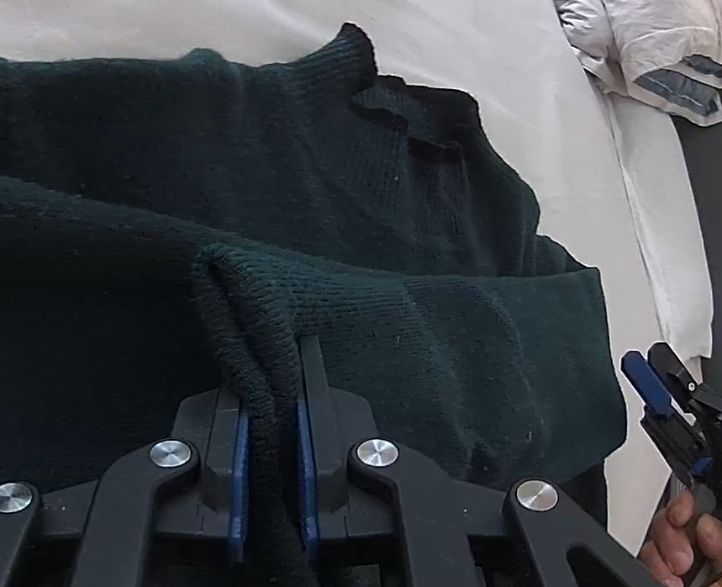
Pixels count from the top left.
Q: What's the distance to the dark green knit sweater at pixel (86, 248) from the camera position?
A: About 10.9 centimeters
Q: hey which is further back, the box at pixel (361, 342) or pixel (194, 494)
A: Not in frame
